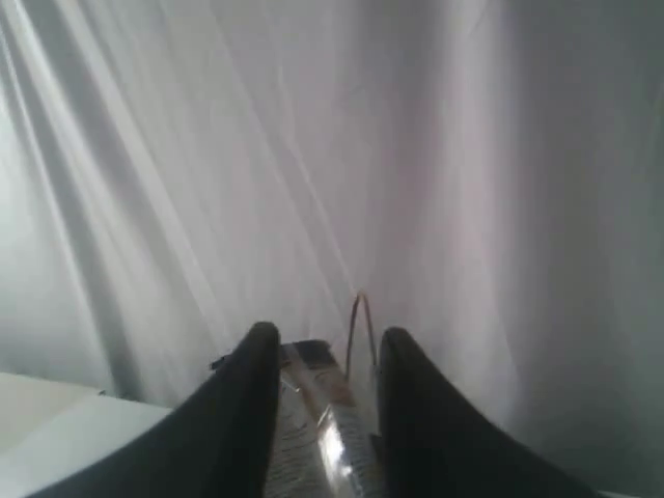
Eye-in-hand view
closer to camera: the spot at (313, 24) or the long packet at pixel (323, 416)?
long packet at pixel (323, 416)
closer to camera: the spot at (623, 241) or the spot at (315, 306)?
spot at (623, 241)
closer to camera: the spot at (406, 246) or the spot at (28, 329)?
spot at (406, 246)
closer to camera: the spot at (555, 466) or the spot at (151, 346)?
spot at (555, 466)
